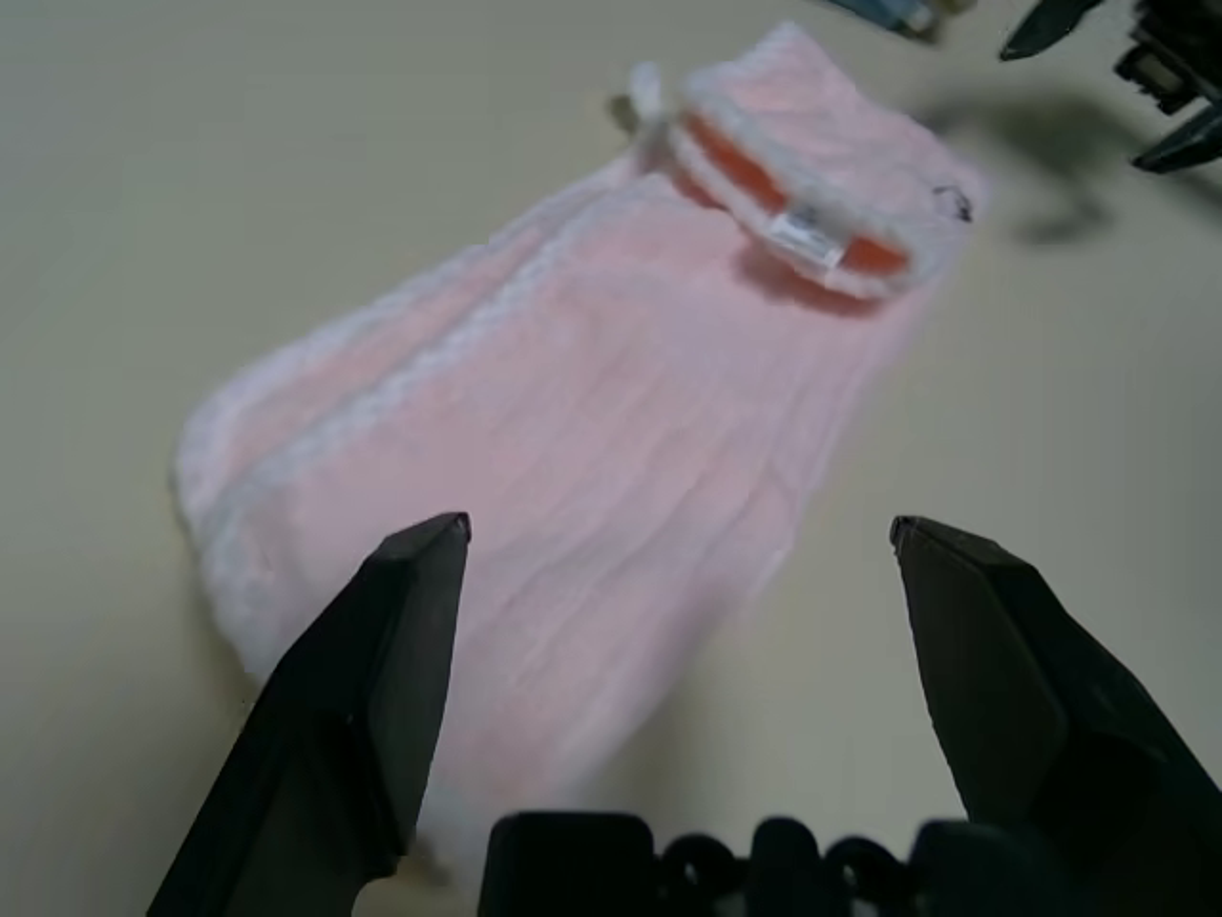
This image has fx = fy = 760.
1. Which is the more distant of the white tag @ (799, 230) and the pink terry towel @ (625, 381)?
The white tag.
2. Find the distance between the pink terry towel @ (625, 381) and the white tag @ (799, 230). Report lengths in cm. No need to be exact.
Approximately 9 cm.
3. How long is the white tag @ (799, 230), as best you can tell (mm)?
Approximately 26 mm.
